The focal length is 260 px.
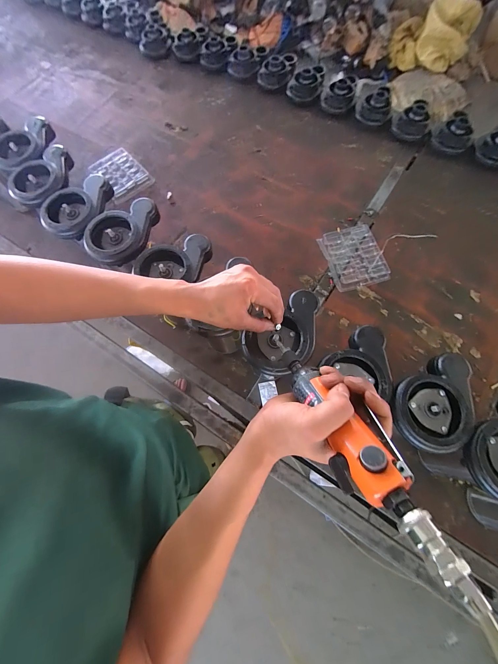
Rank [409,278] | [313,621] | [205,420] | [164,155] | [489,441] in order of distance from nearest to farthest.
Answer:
[489,441] < [205,420] < [409,278] < [164,155] < [313,621]

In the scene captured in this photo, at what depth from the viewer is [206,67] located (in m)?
0.986

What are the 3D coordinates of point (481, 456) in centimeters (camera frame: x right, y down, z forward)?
(34.8, 18.6, 39.1)

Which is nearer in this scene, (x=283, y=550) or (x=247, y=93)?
(x=247, y=93)

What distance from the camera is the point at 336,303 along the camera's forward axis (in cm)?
67.4

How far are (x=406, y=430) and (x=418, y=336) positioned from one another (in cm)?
33.9

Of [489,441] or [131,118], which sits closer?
[489,441]

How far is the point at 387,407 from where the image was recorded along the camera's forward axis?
0.773 feet

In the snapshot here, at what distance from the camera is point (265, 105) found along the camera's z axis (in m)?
0.932

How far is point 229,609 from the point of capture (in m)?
1.205

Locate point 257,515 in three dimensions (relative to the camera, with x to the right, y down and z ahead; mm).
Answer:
(39, 887, 1263)

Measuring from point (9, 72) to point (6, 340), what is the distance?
112.2 cm

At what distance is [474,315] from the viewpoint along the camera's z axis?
0.664 m

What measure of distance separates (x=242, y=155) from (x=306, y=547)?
1.626m

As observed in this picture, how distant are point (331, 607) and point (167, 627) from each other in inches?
52.07

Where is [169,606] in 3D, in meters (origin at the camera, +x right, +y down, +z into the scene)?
(-0.074, 0.257, 0.244)

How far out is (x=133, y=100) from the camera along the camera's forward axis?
37.64 inches

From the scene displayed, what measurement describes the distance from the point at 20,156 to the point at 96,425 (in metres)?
0.720

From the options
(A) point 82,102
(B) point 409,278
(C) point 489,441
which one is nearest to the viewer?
(C) point 489,441

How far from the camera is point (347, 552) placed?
1.148 meters

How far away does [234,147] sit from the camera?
879 mm

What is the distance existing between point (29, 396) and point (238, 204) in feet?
2.323

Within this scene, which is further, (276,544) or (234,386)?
(276,544)
